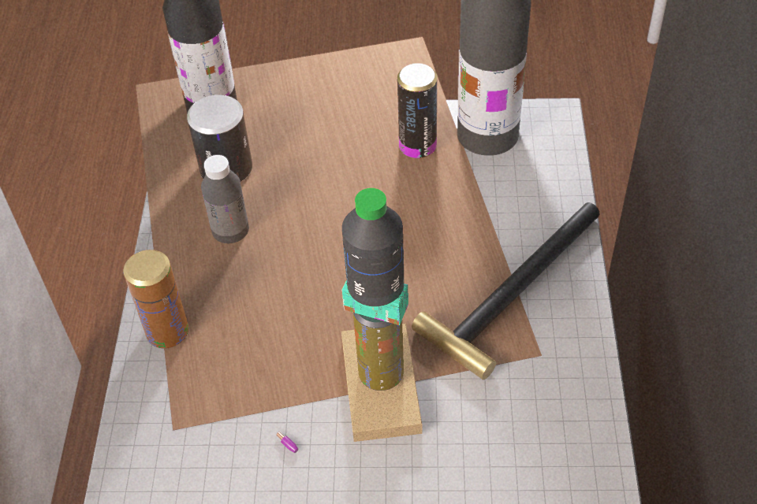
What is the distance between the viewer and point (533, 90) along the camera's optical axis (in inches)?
104.05

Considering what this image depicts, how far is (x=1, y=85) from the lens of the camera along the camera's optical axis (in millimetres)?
2721

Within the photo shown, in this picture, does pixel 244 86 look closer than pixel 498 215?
No

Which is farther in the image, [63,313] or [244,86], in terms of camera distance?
[63,313]

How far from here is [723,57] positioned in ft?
3.90

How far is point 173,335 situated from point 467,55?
515 millimetres

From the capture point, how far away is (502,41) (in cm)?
134.9

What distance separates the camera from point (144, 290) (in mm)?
1223

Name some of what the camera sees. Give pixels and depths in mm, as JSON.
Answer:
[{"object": "plug", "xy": [288, 442], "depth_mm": 1221}, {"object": "can", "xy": [378, 352], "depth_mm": 1177}]

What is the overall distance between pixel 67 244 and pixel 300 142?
103.2 centimetres

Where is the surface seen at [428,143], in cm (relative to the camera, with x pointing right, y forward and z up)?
(6.9, 148.7, 15.0)

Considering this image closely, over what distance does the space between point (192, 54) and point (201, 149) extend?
136 millimetres

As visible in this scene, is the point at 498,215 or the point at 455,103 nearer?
the point at 498,215

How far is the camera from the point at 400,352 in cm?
120.2

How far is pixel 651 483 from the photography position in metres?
1.58

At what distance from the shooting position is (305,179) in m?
1.49

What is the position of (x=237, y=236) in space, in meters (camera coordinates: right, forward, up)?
(-0.185, 1.417, 0.020)

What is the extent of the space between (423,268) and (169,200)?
367 millimetres
